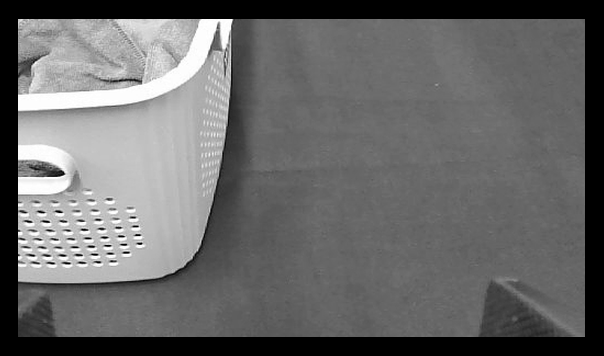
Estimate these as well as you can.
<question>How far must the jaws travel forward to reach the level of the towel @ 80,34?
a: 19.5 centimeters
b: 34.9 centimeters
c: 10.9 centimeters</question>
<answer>b</answer>
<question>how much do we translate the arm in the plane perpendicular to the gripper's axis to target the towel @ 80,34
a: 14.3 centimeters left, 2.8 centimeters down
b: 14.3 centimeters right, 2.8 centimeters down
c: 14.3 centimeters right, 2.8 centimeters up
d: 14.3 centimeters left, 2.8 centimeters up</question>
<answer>d</answer>
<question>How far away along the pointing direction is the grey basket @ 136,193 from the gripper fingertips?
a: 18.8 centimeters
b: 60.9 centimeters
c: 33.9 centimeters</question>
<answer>a</answer>
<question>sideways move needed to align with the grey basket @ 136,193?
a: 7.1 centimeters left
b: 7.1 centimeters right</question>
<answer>a</answer>
